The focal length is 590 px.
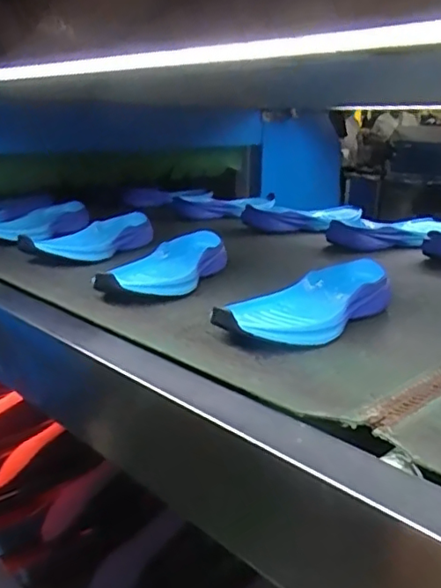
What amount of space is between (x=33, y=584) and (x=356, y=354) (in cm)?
67.5

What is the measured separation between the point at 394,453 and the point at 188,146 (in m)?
0.910

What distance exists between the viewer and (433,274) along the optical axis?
2.591 feet

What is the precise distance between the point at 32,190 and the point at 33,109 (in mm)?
260

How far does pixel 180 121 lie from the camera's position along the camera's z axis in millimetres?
1060

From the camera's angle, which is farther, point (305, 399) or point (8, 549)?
point (8, 549)

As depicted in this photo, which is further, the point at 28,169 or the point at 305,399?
the point at 28,169

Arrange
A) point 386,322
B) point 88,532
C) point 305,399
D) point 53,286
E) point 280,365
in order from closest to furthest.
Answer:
point 305,399 < point 280,365 < point 386,322 < point 53,286 < point 88,532

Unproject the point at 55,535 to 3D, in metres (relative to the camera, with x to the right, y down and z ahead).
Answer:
(-0.277, 0.404, 0.977)

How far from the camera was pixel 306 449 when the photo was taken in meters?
0.355

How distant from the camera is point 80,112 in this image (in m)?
0.902

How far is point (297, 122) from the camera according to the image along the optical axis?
1.380 m

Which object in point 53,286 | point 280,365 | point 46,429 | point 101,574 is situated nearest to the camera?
point 280,365

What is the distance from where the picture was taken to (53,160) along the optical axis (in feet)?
3.316

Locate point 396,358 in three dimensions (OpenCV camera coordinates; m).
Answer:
(0.152, 0.056, 0.503)

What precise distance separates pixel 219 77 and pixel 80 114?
25.5 centimetres

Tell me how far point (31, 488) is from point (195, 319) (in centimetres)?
68.8

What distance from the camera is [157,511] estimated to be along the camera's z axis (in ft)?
2.979

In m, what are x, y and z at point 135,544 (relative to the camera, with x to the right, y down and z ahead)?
(-0.128, 0.379, 0.881)

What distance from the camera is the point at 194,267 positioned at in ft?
2.348

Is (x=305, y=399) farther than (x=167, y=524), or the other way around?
(x=167, y=524)

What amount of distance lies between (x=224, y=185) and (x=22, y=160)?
0.516 metres

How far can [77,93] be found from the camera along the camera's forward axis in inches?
33.38
